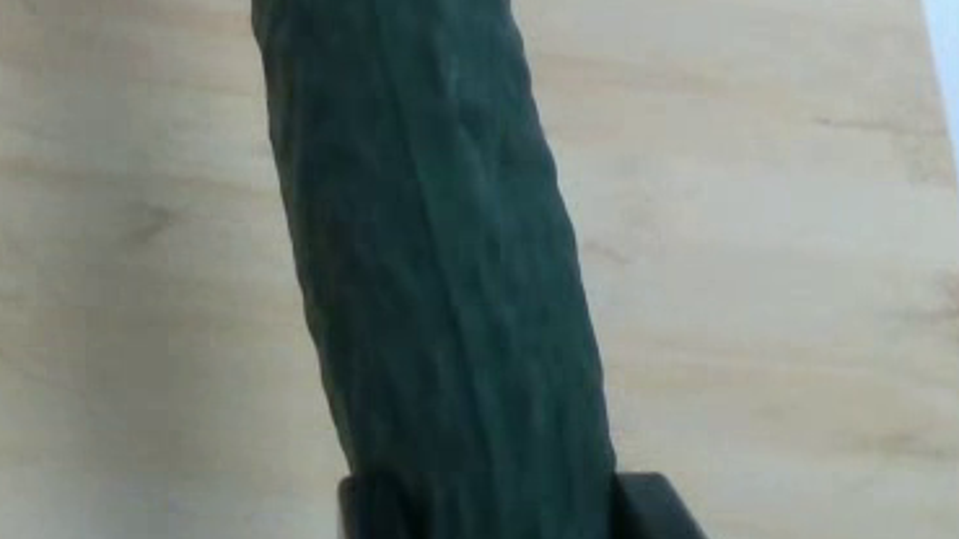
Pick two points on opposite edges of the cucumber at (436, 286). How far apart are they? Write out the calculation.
True size ≈ 3.4 cm
Edge pixels: (306, 315), (577, 255)
Size in pixels = √((577 - 306)² + (315 - 255)²) = 278 px
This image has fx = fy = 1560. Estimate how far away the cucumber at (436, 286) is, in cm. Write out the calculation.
Distance from the camera = focal length × true size / size in pixels = 1560 × 3.4 / 278 = 19.1 cm
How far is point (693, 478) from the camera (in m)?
0.324
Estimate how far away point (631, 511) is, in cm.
17.8
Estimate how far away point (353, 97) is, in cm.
19.5
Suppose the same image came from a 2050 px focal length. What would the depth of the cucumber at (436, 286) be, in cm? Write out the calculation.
Distance from the camera = focal length × true size / size in pixels = 2050 × 3.4 / 278 = 25.1 cm
